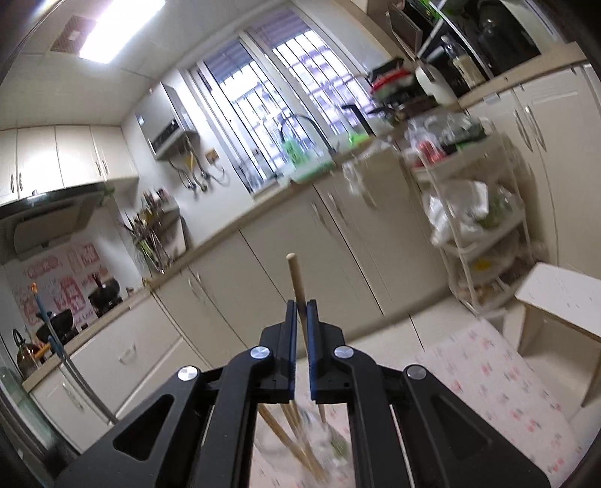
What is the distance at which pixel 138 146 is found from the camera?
57.96 inches

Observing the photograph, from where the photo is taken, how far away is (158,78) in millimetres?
1249

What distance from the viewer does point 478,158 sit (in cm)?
50.5

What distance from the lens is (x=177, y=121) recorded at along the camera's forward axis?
47.70 inches

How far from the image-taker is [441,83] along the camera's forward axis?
709 millimetres

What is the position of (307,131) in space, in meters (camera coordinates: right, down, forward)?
(0.030, -0.777, 1.350)

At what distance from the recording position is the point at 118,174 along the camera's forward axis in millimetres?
1332

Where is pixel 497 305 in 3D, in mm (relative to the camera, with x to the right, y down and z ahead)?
(732, 199, 617)

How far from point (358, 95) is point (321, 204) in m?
0.977

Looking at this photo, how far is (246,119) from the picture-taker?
1436 mm

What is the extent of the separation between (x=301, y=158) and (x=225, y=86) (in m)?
0.917

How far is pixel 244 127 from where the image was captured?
4.752ft

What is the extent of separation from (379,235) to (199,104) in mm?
1579

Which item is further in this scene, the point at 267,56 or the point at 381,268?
the point at 267,56

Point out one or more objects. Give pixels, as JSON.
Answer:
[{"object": "glass", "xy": [331, 447]}]

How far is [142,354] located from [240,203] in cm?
113.4

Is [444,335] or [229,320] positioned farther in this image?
[229,320]

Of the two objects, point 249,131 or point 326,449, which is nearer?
point 326,449
